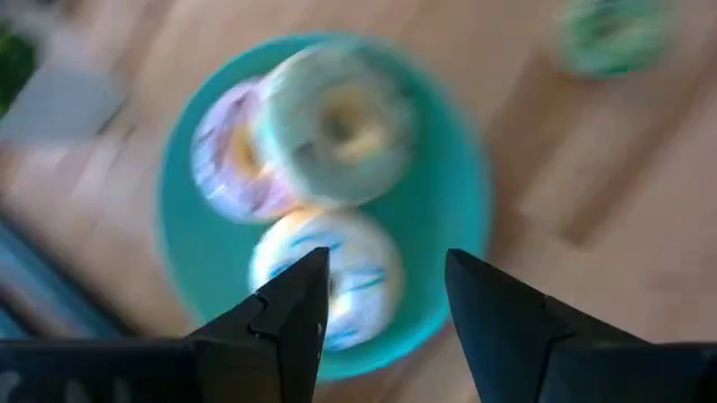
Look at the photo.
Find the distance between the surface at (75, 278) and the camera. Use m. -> 0.274
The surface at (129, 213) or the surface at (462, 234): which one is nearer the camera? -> surface at (462, 234)
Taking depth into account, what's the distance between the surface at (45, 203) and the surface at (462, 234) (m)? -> 0.312
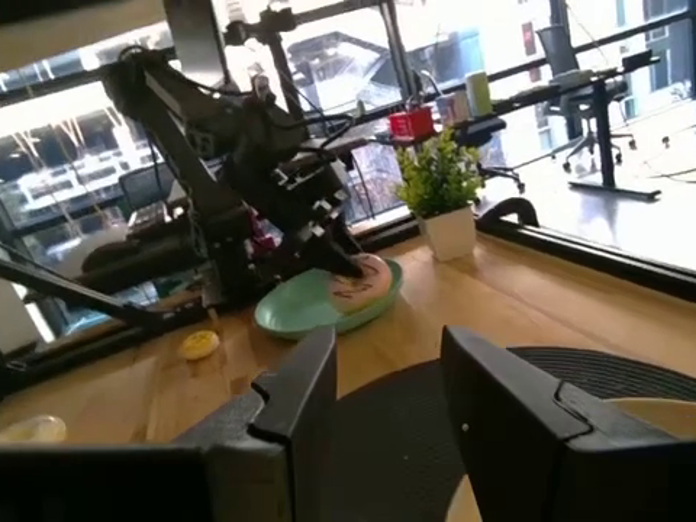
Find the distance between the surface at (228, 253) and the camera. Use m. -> 0.713
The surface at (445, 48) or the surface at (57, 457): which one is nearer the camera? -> surface at (57, 457)
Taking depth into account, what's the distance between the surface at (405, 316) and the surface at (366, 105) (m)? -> 3.069
